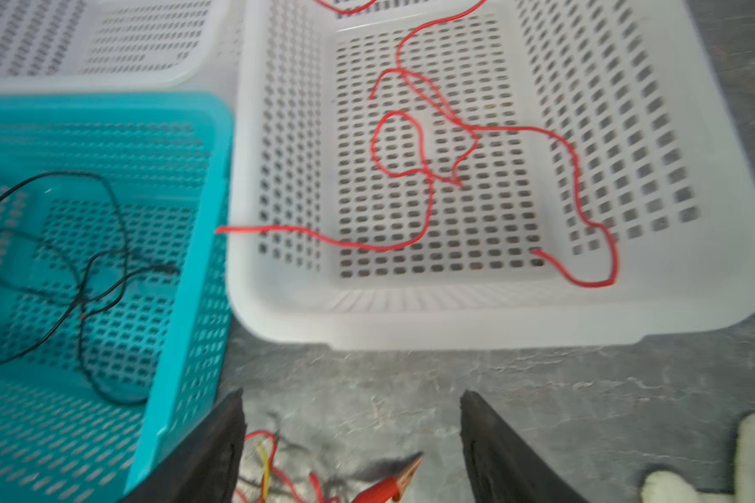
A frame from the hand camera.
Question: The teal basket located at (39, 446): still ahead of the fingertips after they advance 10 centimetres in the direction they face? True or false?
Answer: false

Question: Am I supposed to move up or down in my camera frame to point at the teal basket located at (39, 446)?
Answer: down

Question: how far is the hand from the white basket located at (595, 69) at the finger tips
Round it. Write numbers in words.
Answer: twenty-six centimetres

Question: Measure the sideways offset of the teal basket located at (39, 446) from the jaws. Round it. Write numbers in words.
Answer: left: twenty-two centimetres

